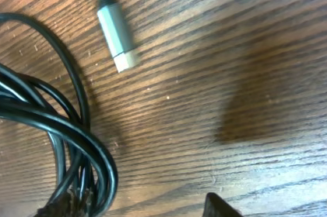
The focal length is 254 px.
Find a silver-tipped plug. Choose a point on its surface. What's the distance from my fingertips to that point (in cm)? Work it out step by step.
Where the fingertips would meet: pixel (144, 204), depth ≈ 9.5 cm
Silver-tipped plug: pixel (114, 39), depth ≈ 11.6 cm
Ahead = object depth - fingertip depth = 11.6 - 9.5 = 2.1 cm
Right of the fingertips ≈ -1.4 cm
Down from the fingertips ≈ -6.8 cm
Straight-line distance = √(ahead² + right² + down²) = √(2.1² + (-1.4)² + (-6.8)²) = 7.3 cm
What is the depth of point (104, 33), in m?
0.118
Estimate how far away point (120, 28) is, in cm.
11.5
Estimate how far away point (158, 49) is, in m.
0.113
